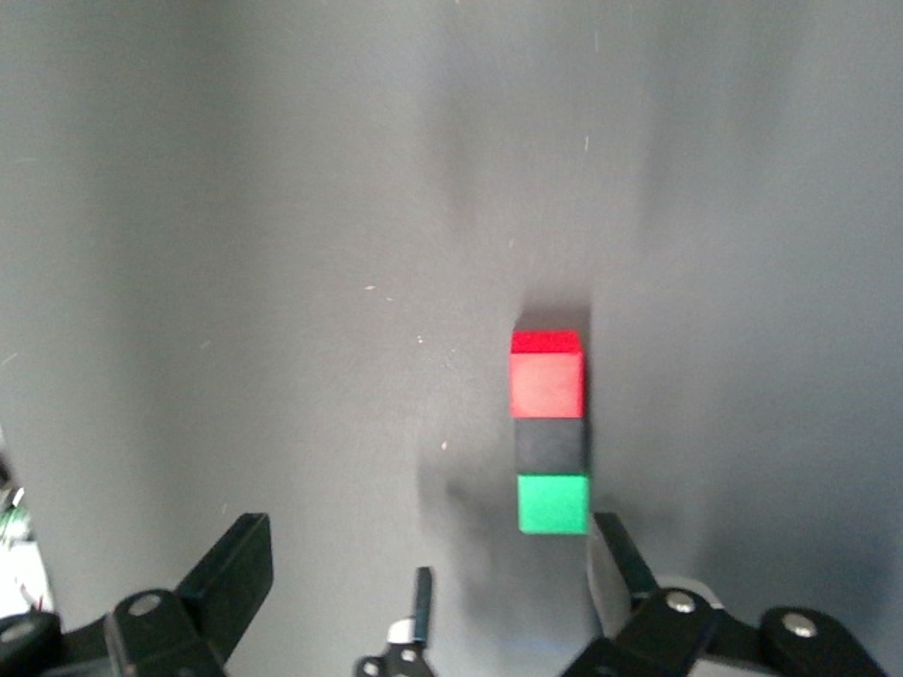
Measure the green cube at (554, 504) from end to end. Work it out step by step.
Actual span ≈ 3.4 cm
Edges: (519, 504), (587, 504)
Apparent span = 587 − 519 = 68 px
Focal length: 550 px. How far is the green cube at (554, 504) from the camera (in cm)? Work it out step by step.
Depth = focal length × actual span ÷ apparent span = 550 × 3.4 ÷ 68 = 27.5 cm
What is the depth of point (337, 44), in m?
0.259
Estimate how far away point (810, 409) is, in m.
0.291
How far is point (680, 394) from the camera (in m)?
0.295
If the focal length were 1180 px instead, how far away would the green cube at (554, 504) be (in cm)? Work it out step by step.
Depth = focal length × actual span ÷ apparent span = 1180 × 3.4 ÷ 68 = 59.0 cm
